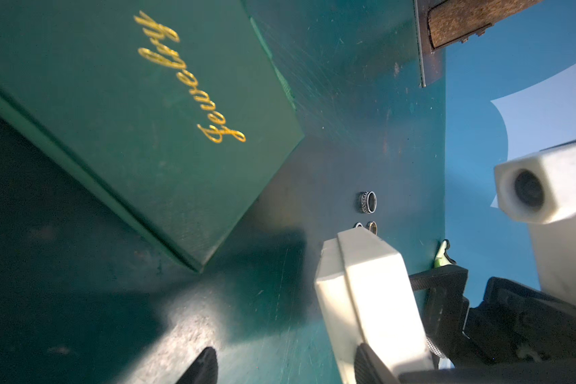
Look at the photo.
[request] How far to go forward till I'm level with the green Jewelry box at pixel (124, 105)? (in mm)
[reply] approx. 8 mm
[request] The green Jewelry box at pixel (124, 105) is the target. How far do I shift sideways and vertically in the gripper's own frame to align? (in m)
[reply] 0.046 m left and 0.085 m up
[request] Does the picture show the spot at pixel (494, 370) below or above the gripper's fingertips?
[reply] below
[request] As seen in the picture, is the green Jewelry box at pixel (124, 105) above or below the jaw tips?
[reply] above
